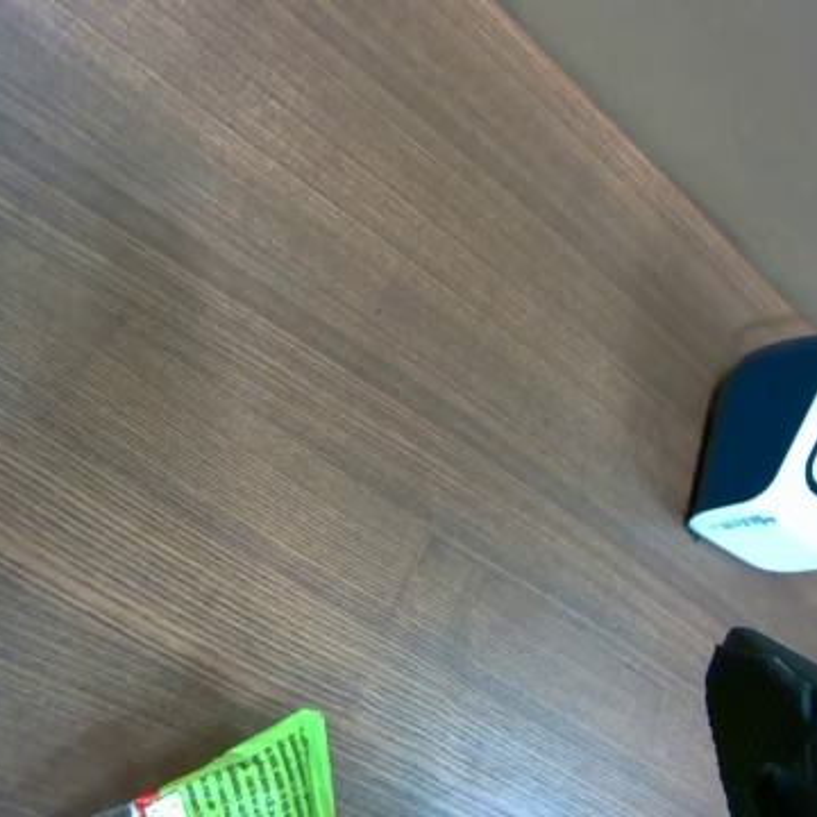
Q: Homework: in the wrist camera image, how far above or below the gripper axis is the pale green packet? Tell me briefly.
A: 159 millimeters down relative to the gripper axis.
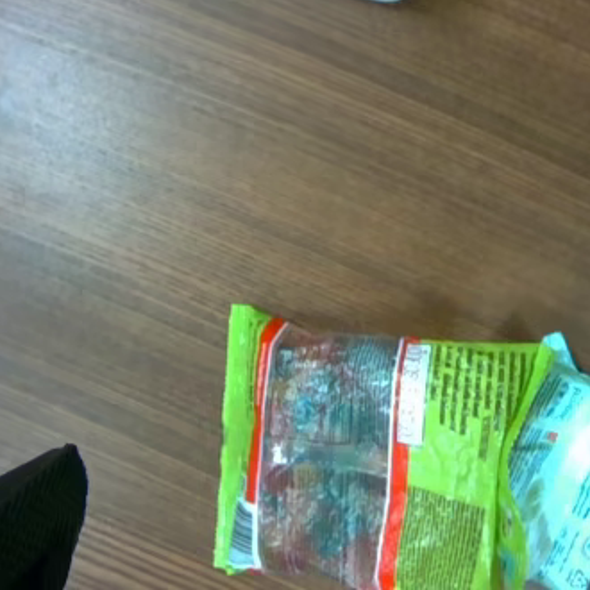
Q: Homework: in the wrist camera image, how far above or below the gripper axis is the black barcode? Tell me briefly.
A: 170 millimeters down relative to the gripper axis.
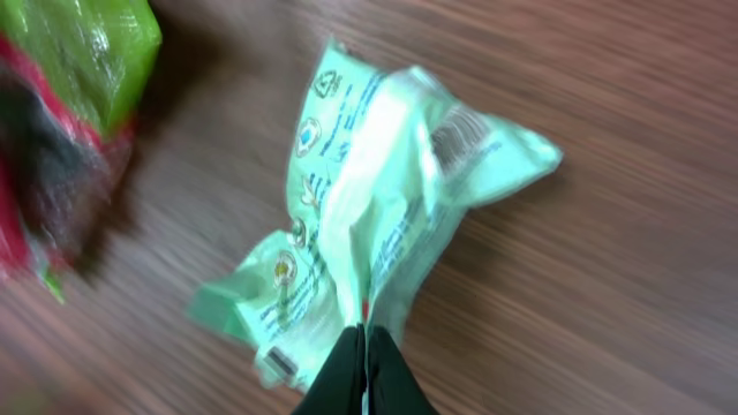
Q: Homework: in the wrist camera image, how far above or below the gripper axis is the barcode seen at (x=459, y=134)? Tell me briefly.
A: 43 millimeters up relative to the gripper axis.
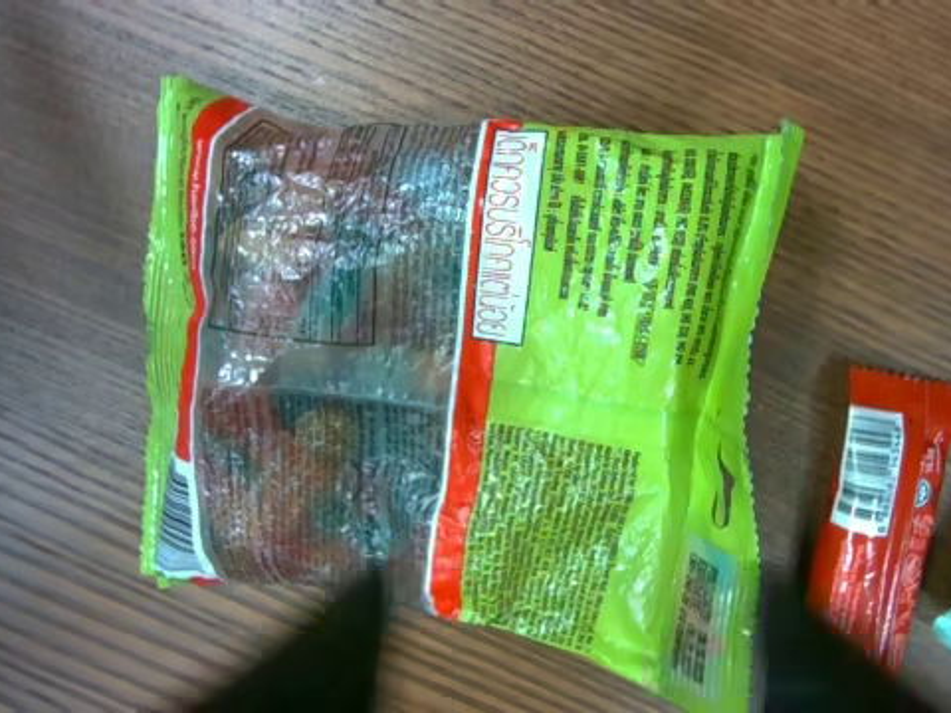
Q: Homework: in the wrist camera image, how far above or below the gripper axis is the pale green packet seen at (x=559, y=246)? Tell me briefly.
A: 33 millimeters up relative to the gripper axis.
